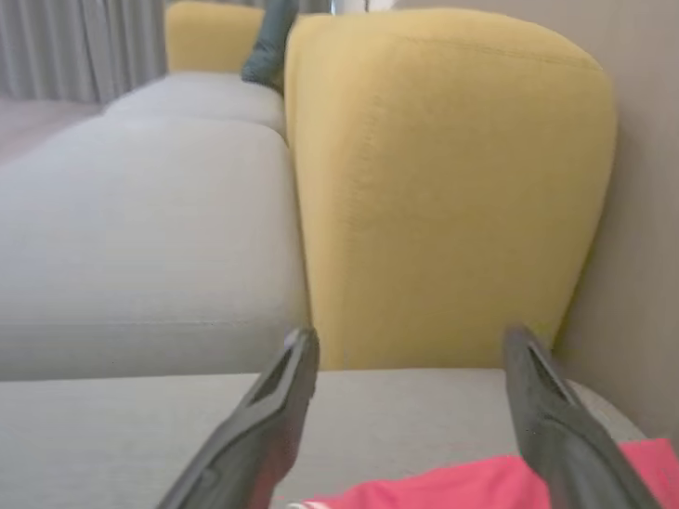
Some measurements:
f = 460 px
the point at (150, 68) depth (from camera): 350.1 cm.
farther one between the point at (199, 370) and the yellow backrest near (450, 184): The point at (199, 370).
